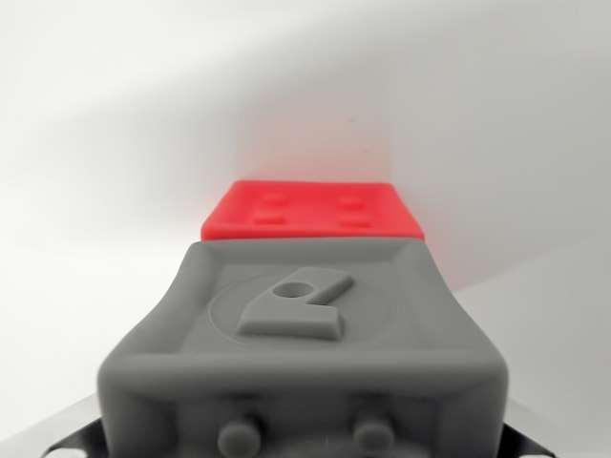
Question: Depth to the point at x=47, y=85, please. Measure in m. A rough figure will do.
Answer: 0.16 m

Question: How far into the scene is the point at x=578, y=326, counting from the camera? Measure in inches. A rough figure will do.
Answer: 7 in

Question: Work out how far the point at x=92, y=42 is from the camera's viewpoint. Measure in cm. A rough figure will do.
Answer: 15 cm

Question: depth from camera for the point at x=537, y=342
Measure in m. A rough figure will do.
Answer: 0.18 m

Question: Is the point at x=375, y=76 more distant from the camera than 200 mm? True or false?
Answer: False

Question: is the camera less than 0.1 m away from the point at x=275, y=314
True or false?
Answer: True

